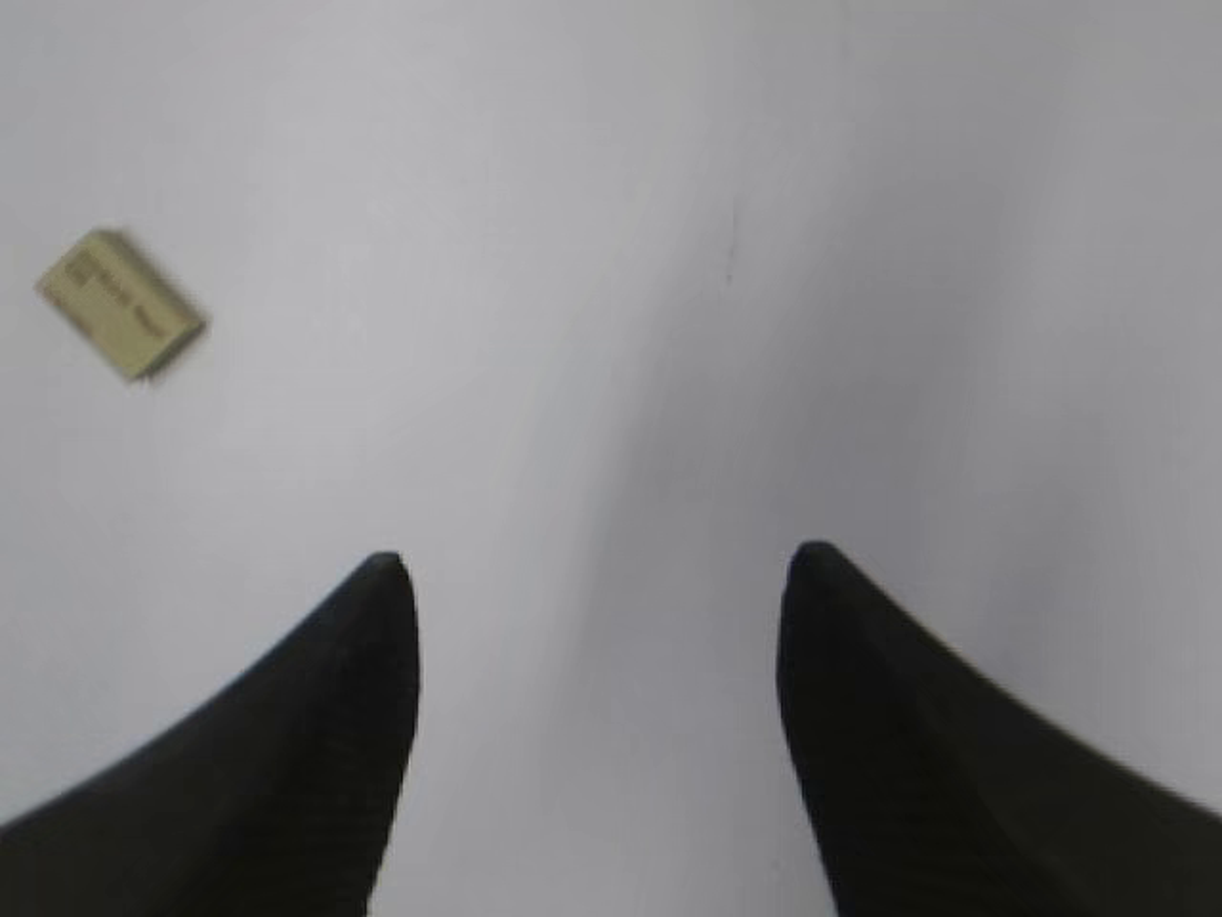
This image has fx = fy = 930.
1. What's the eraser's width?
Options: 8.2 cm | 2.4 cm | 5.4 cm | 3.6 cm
2.4 cm
